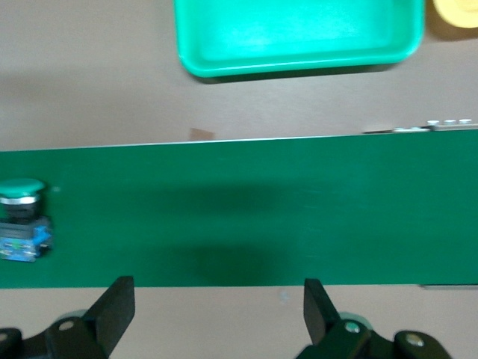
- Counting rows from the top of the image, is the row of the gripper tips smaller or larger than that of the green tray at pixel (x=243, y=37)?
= larger
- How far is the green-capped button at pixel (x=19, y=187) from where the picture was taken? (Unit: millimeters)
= 278
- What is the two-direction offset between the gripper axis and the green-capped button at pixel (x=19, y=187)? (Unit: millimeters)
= left 203, then up 40
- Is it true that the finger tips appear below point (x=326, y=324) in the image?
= no
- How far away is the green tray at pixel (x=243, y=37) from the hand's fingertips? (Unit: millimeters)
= 272
